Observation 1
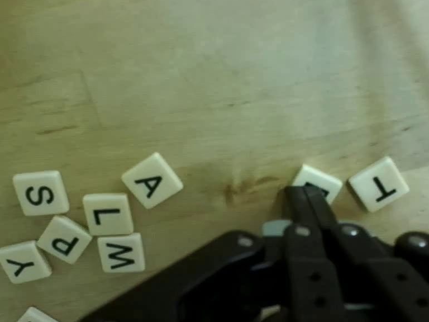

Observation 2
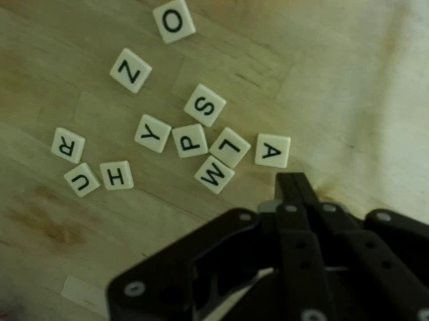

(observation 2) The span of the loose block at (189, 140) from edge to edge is 0.02 m.
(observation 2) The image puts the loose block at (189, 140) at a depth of 0.20 m.
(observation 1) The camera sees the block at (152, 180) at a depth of 0.17 m.
